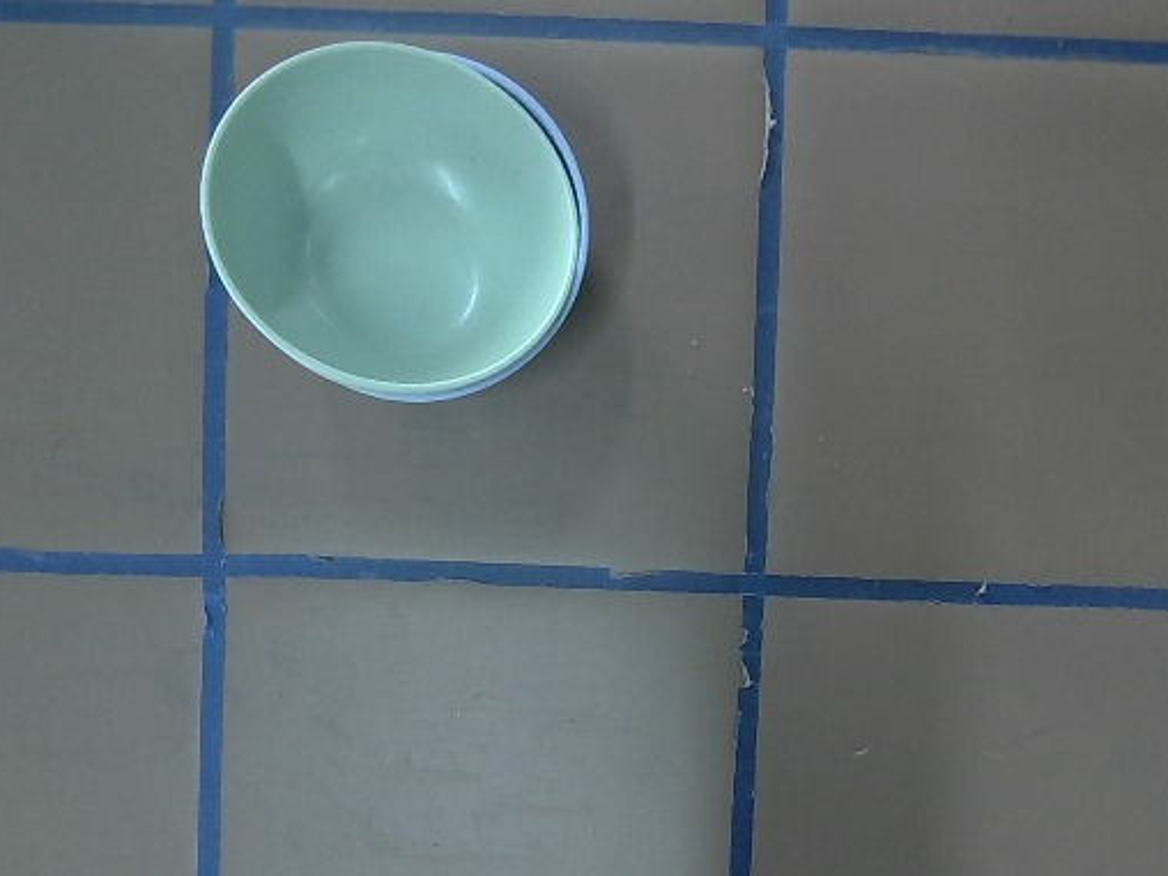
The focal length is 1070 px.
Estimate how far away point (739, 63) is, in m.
0.464
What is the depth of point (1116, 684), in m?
0.477
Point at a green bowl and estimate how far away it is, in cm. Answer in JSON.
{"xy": [387, 217], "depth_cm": 45.8}
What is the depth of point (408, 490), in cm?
47.5
